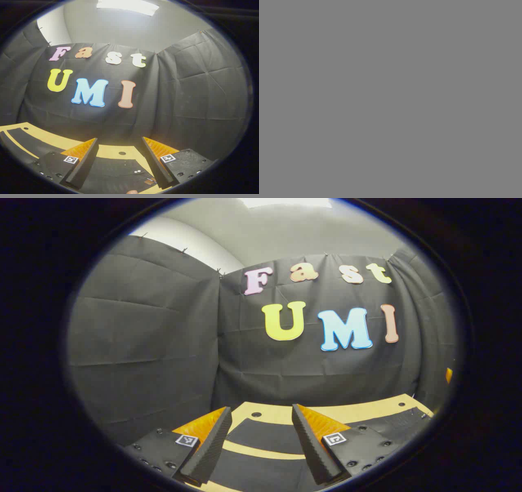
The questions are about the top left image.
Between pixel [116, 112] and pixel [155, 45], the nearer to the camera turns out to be pixel [116, 112].
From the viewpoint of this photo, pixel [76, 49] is 982 millimetres away.
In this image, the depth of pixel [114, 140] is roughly 811 millimetres.
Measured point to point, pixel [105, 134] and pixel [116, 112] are 287 millimetres apart.
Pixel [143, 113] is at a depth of 966 millimetres.
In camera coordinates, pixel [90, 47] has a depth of 1046 millimetres.
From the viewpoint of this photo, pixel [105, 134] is 798 millimetres away.
